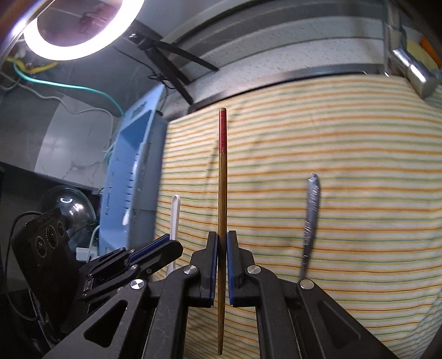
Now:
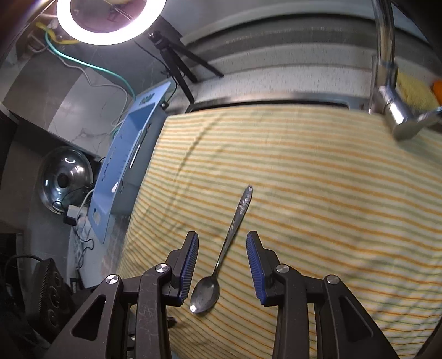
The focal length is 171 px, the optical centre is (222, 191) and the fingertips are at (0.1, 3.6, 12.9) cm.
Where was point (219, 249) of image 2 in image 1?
[297, 261]
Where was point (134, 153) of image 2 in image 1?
[141, 173]
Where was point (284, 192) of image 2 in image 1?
[356, 172]
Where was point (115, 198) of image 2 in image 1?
[129, 231]
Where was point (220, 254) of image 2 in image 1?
[298, 266]
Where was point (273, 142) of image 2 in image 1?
[321, 119]
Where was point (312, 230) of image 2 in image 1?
[394, 205]
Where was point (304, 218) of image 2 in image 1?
[384, 194]
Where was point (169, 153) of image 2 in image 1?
[186, 161]
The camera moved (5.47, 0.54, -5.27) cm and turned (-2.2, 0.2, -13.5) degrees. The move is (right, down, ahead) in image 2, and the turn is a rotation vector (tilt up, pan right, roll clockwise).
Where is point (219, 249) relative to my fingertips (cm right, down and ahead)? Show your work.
In image 1: (297, 261)
Lens distortion: too large to triangulate
Depth ≈ 19.0 cm
Right of the camera ≈ -0.4 cm
Down from the camera ≈ 6.7 cm
From the fingertips = (right, down, depth) - fingertips = (-0.4, 6.7, 19.0) - (0.1, 3.6, 12.9) = (-0.5, 3.1, 6.1) cm
Would closing now pinch that exact spot? no
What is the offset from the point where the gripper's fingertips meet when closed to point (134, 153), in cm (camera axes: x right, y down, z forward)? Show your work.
In image 1: (141, 173)
Lens distortion: too large to triangulate
Depth ≈ 30.0 cm
Right of the camera ≈ -17.2 cm
Down from the camera ≈ -7.4 cm
From the fingertips = (right, down, depth) - fingertips = (-17.2, -7.4, 30.0) - (0.1, 3.6, 12.9) = (-17.3, -11.0, 17.1) cm
Would closing now pinch that exact spot? no
